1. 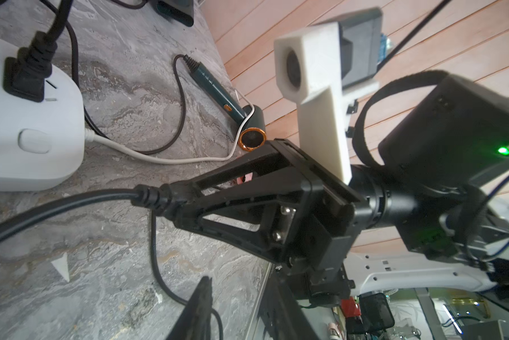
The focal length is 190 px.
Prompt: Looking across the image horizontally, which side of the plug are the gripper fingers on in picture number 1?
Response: right

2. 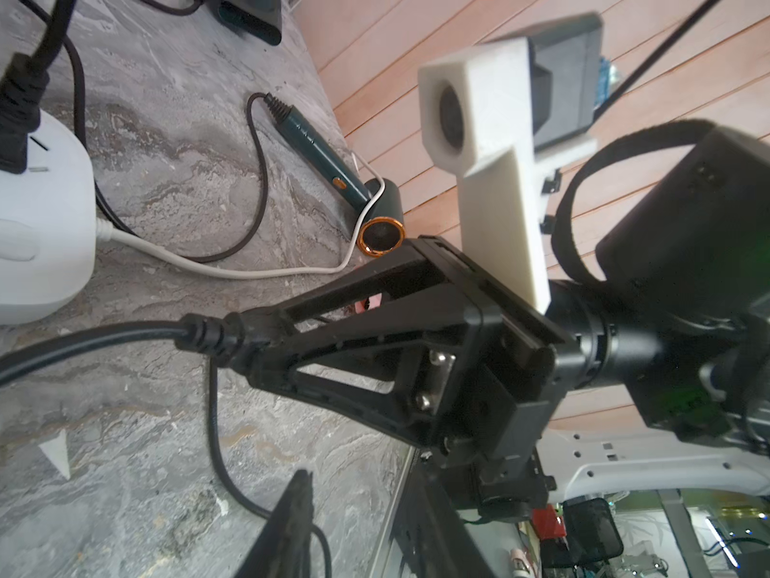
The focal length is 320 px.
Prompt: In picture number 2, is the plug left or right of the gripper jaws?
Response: left

